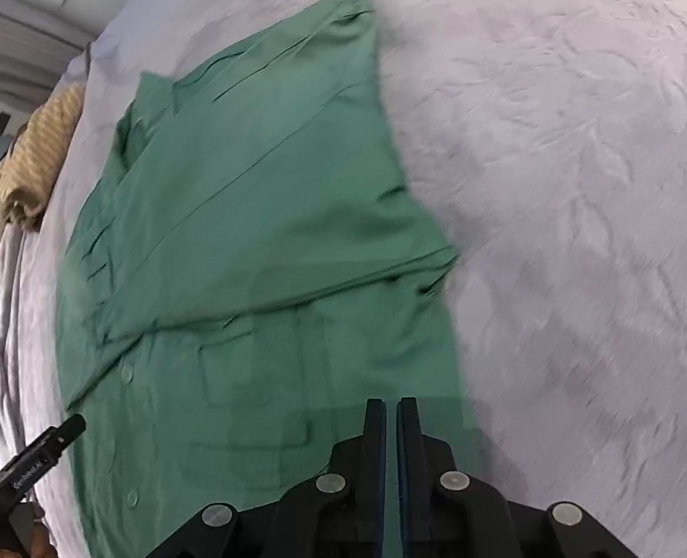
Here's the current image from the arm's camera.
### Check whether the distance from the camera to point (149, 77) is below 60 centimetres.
yes

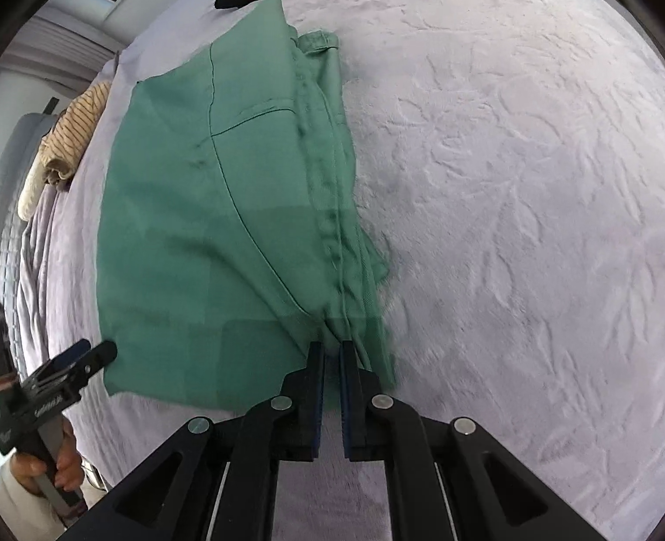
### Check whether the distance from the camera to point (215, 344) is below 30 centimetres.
yes

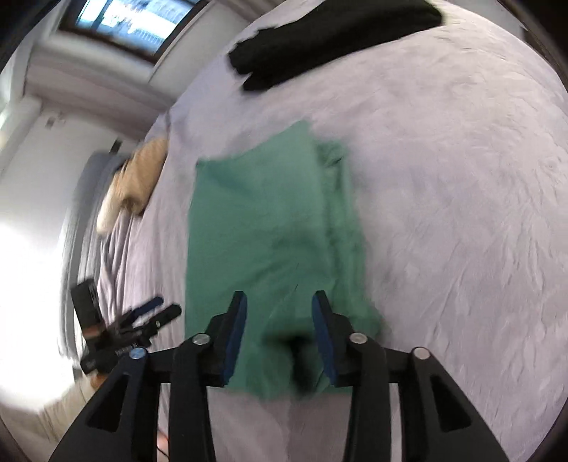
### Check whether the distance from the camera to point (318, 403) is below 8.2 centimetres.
no

